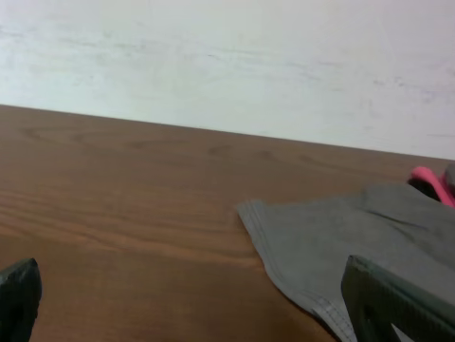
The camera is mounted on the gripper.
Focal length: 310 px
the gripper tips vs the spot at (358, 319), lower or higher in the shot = higher
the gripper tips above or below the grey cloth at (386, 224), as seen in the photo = below
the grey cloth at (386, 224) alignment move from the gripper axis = 24.8 centimeters right / 15.2 centimeters down
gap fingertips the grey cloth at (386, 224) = 38.5 centimeters
